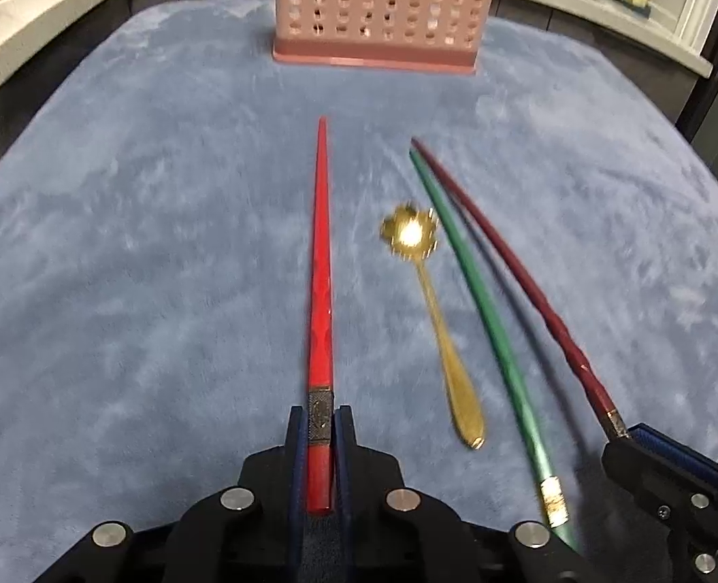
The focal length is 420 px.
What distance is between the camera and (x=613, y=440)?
0.436 feet

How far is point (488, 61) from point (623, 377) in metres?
0.339

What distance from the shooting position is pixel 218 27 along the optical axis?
0.366m

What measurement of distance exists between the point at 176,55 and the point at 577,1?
0.769 m

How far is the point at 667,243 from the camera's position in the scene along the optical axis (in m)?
0.249

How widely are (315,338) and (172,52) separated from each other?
13.27 inches

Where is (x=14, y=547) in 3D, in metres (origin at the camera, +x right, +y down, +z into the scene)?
(-0.137, 0.104, 0.101)

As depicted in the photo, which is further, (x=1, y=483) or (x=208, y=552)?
(x=1, y=483)

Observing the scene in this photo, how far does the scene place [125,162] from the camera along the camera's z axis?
22.8 cm

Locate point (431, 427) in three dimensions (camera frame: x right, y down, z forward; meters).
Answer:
(0.029, 0.053, 0.158)

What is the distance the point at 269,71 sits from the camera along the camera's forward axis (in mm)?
307

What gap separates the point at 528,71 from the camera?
1.233 feet

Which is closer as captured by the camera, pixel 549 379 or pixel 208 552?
pixel 208 552

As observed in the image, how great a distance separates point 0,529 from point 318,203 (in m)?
0.222

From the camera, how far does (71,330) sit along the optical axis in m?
0.160

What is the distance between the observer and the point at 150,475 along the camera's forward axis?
13.2 cm

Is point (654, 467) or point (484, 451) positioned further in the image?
point (484, 451)
